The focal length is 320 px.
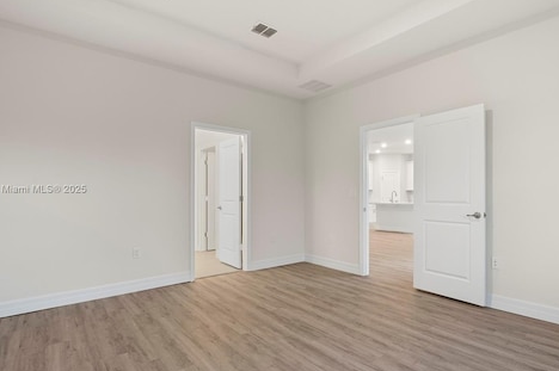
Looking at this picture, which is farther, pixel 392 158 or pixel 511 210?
pixel 392 158

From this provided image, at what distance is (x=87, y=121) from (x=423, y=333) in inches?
166

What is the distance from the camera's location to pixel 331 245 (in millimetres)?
5222

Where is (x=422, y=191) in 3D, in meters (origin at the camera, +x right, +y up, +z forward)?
(1.79, -0.08, 3.77)

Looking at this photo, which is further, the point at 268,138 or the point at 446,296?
the point at 268,138

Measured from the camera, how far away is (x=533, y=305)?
282 cm

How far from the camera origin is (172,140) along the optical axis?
14.8 ft

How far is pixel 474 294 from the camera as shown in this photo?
10.5 feet

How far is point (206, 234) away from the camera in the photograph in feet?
23.7

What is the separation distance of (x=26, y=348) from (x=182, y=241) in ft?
6.52

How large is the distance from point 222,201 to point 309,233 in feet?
5.50

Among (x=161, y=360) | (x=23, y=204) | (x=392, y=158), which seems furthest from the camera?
(x=392, y=158)

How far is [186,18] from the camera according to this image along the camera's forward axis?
3.64 m

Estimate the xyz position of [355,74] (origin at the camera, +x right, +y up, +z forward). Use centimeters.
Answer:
(111, 159, 447)

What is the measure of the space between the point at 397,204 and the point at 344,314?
7.04m

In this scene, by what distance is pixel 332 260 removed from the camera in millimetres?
5178

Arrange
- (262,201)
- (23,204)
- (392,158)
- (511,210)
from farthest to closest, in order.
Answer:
1. (392,158)
2. (262,201)
3. (23,204)
4. (511,210)

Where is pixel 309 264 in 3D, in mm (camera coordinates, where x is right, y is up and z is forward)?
(562, -1383, 5504)

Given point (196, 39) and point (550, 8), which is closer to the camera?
point (550, 8)

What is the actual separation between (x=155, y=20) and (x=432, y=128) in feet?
11.0

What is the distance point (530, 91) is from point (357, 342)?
292cm

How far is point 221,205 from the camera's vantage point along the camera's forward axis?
19.4 ft

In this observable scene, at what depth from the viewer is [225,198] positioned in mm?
5776
